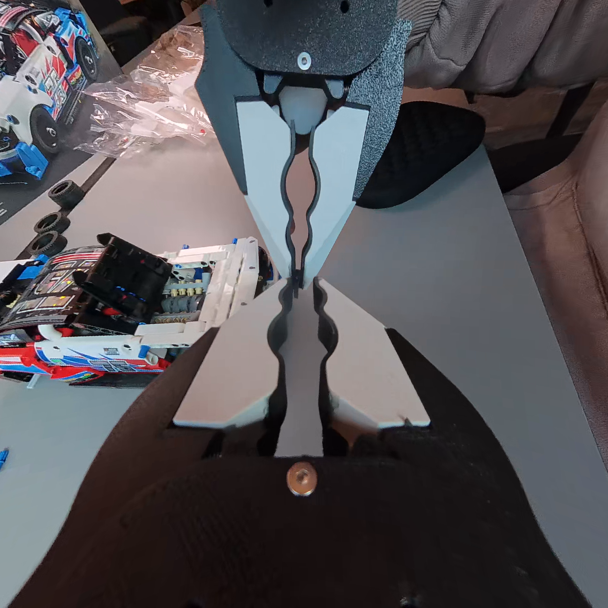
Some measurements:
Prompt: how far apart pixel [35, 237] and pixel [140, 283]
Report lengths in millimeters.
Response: 342 millimeters

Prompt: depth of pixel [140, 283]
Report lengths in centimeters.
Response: 18.8 centimeters

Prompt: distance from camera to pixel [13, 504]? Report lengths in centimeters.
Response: 18.5 centimeters

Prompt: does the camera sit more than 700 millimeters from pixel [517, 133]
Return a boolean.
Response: true

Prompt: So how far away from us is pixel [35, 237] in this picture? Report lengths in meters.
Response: 0.375 meters

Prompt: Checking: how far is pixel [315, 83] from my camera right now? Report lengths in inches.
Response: 4.9 inches

